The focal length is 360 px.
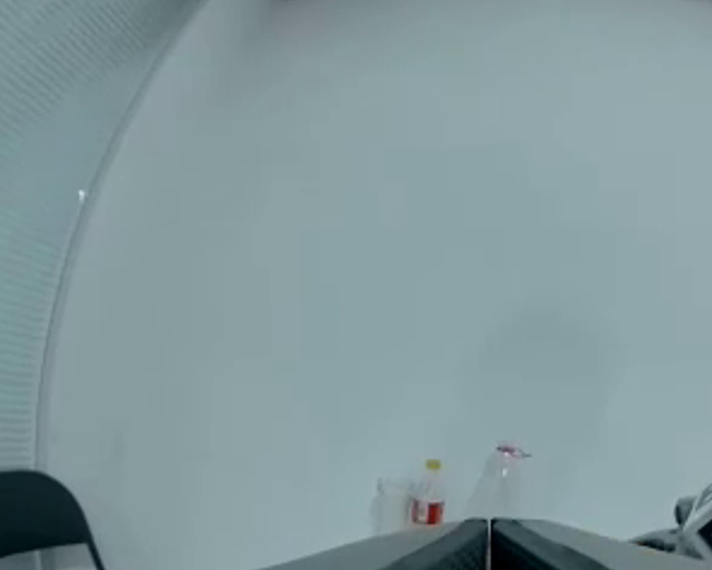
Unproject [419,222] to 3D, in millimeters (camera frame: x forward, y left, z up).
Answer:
(905, -153, 158)

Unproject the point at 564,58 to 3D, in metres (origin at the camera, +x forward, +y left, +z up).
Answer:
(0.926, -0.576, 0.733)

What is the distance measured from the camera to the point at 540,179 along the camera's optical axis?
0.82m

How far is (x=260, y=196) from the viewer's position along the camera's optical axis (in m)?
1.14

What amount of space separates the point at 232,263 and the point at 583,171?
986 millimetres

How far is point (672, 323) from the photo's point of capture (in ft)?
1.91

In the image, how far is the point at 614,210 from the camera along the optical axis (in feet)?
2.36

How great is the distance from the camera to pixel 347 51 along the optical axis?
1254 mm

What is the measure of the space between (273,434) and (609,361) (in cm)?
81.5

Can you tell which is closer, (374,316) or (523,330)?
(523,330)

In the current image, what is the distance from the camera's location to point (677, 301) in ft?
1.94

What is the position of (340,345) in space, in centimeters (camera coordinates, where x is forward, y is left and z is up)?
(88.2, 4.0, -14.2)

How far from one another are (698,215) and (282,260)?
3.575 feet

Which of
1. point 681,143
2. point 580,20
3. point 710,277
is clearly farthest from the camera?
point 580,20

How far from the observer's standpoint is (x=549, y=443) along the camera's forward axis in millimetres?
618

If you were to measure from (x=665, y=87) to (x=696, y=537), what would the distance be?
121.7 centimetres

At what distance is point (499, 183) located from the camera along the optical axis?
0.86 m

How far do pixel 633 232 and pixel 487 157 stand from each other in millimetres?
422

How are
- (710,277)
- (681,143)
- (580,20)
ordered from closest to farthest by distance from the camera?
(710,277) < (681,143) < (580,20)

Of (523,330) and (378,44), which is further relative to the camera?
(378,44)

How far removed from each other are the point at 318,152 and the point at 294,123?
17.9 centimetres

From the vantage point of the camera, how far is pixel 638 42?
857 millimetres
